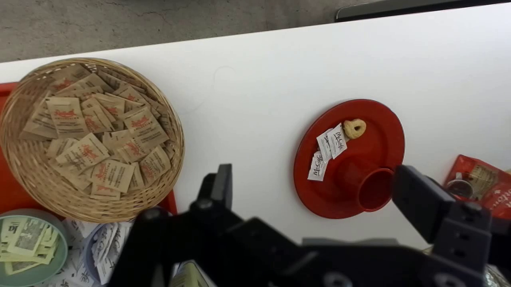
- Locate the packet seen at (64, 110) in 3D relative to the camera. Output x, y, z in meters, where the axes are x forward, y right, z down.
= (0.435, -0.283, -0.051)
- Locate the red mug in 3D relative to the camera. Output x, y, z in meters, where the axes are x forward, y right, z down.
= (0.548, 0.204, 0.064)
